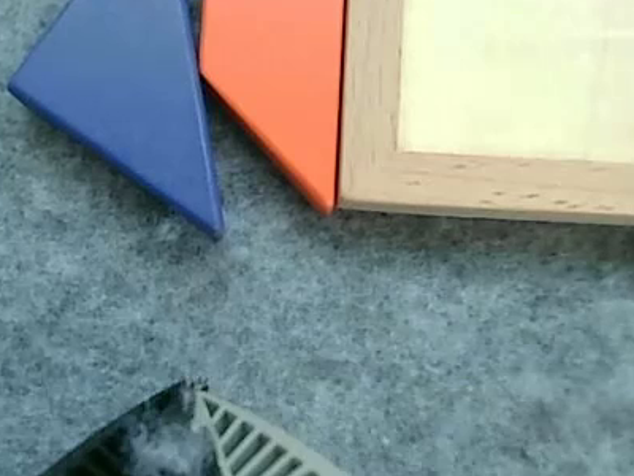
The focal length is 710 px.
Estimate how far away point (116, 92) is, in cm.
12.8
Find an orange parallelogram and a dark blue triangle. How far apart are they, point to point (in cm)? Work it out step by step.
Orange parallelogram: at (271, 34), depth ≈ 12.9 cm
Dark blue triangle: at (110, 76), depth ≈ 12.8 cm
Difference in the image plane ≈ 3.0 cm
Depth difference = 12.9 − 12.8 = 0.1 cm
Straight-line distance = √(difference in the image plane² + depth difference²) = √(3.0² + 0.1²) = 3.0 cm
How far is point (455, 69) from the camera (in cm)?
13.2
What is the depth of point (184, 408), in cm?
12.0
